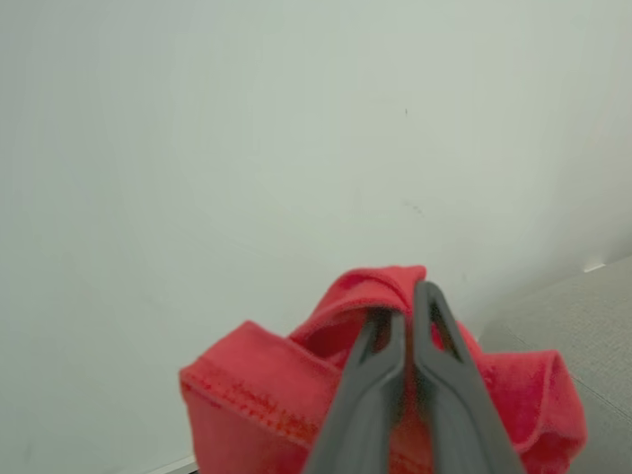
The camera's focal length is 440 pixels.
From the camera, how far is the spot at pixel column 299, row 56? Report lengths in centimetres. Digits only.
60.9
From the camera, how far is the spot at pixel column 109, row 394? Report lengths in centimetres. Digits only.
67.2
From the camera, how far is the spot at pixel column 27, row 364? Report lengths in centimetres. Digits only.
61.7
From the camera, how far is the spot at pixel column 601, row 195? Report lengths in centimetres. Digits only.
95.5
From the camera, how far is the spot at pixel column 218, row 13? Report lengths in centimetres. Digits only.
56.1
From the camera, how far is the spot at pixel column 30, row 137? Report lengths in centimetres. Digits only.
53.9
